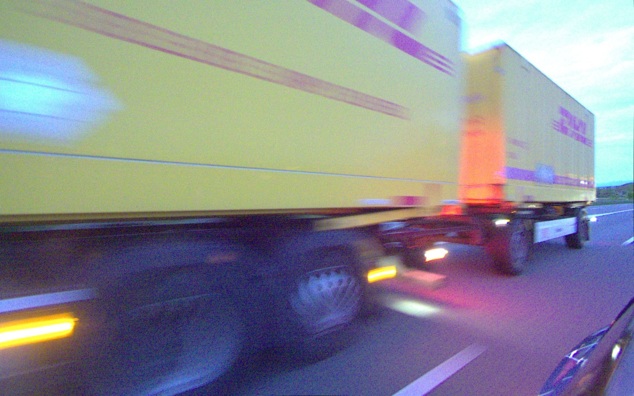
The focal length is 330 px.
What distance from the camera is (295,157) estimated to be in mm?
2609

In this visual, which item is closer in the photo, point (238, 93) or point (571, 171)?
point (238, 93)

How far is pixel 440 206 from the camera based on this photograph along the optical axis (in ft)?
13.5

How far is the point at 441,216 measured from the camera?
4240 millimetres

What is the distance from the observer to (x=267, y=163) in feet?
8.04

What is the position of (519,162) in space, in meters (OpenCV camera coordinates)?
(3.66, -0.55, 5.81)

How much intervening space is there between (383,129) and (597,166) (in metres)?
10.6

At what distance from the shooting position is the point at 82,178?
1.69m

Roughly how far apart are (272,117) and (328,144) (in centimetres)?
61

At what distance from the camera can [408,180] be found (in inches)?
142

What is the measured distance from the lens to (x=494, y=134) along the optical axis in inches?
229

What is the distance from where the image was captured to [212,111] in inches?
84.0

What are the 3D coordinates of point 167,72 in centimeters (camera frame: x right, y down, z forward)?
(-86, -69, 194)

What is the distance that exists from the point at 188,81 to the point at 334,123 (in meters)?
1.28

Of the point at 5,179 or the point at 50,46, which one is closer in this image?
the point at 5,179

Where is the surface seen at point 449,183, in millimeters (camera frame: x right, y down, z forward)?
(1752, -134, 4213)

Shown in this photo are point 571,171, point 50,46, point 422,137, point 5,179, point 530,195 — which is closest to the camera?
point 5,179

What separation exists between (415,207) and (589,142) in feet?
28.6

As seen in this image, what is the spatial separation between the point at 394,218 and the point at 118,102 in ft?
8.97

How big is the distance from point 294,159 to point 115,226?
1418mm

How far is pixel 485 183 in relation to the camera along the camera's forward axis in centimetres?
589

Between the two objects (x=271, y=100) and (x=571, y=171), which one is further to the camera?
(x=571, y=171)

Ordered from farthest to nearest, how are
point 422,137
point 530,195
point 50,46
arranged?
1. point 530,195
2. point 422,137
3. point 50,46
